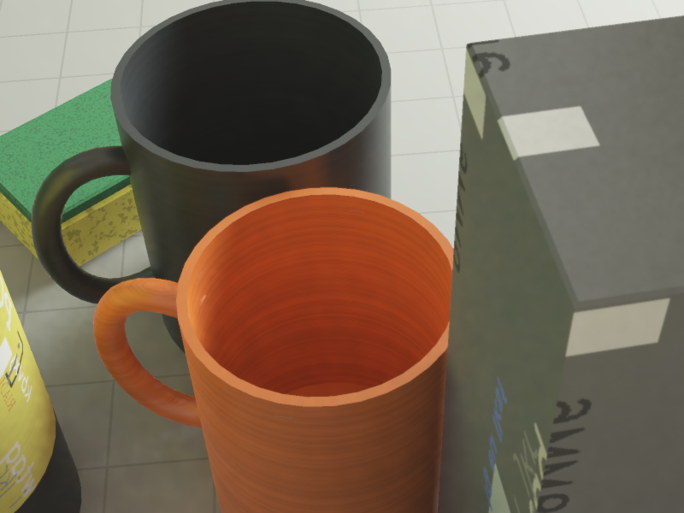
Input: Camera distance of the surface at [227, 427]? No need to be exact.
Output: 0.30 meters
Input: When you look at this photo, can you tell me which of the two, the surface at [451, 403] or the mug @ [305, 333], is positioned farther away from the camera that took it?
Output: The mug @ [305, 333]
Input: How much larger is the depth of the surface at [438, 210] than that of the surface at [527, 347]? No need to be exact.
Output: 0.26 meters
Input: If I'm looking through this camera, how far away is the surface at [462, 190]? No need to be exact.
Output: 0.24 meters
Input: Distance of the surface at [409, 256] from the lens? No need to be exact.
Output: 0.34 meters
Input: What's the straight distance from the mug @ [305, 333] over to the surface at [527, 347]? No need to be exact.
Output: 0.18 meters
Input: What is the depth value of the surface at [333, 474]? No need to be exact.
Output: 0.30 meters
